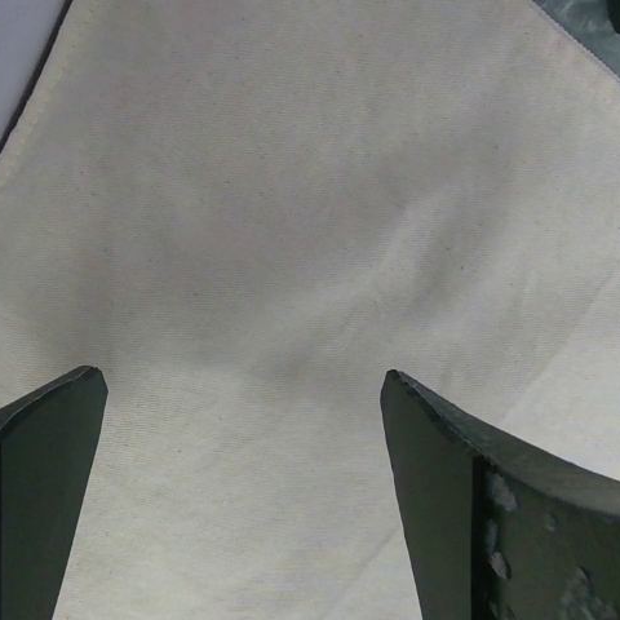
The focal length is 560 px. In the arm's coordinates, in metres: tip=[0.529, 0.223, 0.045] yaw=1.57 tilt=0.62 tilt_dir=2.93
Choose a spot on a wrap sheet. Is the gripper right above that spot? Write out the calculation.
Wrap sheet: at (323, 193)
Spot straight below the gripper: (231, 345)
Offset right in the image ≈ 0.027 m
Offset up in the image ≈ 0.047 m
Image right, in the arm's axes = (cos(yaw), sin(yaw)) = (cos(1.57), sin(1.57)) = (0.001, 1.000)
Image up, in the arm's axes = (-sin(yaw), cos(yaw)) = (-1.000, 0.001)
Move = offset right × image right + offset up × image up = 0.027 × (0.001, 1.000) + 0.047 × (-1.000, 0.001) = (-0.047, 0.027) m
New position = tip + move = (0.529, 0.223) + (-0.047, 0.027) = (0.482, 0.250) m
Length of the move = √((-0.047)² + 0.027²) = 0.054 m
Lined up (within 0.02 m)? 0.054 ≥ 0.02, so no
